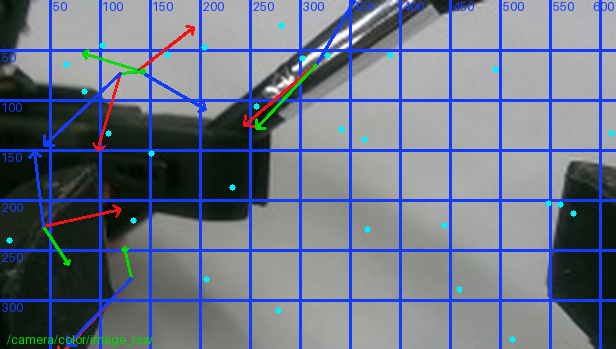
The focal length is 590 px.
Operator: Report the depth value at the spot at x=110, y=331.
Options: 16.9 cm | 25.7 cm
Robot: 25.7 cm
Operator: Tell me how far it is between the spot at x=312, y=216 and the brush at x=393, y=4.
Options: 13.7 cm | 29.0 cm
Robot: 13.7 cm
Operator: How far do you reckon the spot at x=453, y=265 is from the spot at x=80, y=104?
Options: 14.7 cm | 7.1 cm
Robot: 14.7 cm
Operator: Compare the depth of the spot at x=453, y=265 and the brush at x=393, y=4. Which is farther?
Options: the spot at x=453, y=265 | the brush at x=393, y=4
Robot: the spot at x=453, y=265
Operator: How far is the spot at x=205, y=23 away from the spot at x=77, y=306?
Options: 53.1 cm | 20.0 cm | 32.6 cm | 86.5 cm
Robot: 32.6 cm
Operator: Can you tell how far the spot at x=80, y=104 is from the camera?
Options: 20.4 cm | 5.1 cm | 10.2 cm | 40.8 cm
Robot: 20.4 cm
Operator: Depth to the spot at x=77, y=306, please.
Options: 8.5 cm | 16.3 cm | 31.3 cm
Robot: 8.5 cm
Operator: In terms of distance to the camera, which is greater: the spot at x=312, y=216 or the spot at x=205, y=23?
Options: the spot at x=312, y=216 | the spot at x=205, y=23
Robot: the spot at x=205, y=23
